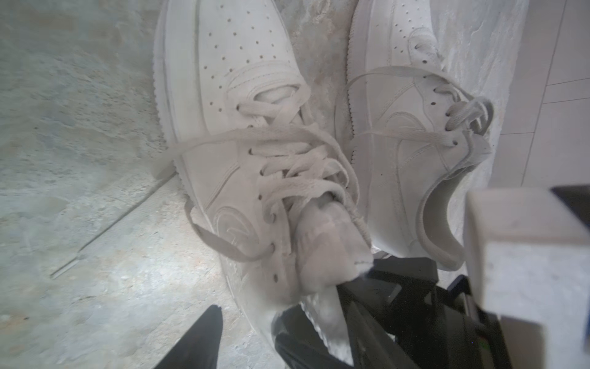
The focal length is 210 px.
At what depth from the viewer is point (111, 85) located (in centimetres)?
13.5

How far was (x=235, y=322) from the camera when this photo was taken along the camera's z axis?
211mm

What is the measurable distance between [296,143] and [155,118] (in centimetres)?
10.7

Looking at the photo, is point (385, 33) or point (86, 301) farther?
point (385, 33)

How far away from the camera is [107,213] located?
5.73 inches

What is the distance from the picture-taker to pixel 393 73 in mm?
187

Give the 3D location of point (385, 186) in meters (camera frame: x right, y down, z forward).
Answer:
(0.098, -0.007, 0.205)

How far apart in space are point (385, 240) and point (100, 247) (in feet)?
0.831

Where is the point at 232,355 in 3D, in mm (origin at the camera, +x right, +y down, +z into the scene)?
(-57, 157, 216)

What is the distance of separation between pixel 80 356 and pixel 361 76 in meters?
0.326

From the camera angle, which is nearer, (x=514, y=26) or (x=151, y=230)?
(x=151, y=230)

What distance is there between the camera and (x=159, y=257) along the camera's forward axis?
167 mm

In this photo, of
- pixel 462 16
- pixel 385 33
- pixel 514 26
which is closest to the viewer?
pixel 385 33

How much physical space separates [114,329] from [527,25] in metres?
0.872

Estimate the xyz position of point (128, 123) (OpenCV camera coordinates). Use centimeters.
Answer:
(-10.9, -4.6, 14.3)

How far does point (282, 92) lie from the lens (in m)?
0.132

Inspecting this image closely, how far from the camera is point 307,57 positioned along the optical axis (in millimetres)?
202

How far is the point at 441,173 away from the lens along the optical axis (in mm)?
165

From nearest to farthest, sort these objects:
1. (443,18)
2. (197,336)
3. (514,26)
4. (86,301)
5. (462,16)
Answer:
(197,336), (86,301), (443,18), (462,16), (514,26)

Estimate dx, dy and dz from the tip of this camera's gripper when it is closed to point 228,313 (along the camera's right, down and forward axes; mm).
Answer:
(-58, 61, 111)

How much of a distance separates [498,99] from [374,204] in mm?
482

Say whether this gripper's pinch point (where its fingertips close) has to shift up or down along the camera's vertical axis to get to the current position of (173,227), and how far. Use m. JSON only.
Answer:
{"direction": "up", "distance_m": 0.025}

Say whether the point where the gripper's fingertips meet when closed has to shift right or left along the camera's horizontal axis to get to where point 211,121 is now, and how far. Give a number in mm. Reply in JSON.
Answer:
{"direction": "left", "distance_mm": 46}

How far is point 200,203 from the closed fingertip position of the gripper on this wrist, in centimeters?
8.1

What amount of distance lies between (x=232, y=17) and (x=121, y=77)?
8.2cm

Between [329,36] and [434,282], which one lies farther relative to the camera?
[329,36]

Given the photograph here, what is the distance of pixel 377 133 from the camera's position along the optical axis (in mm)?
201
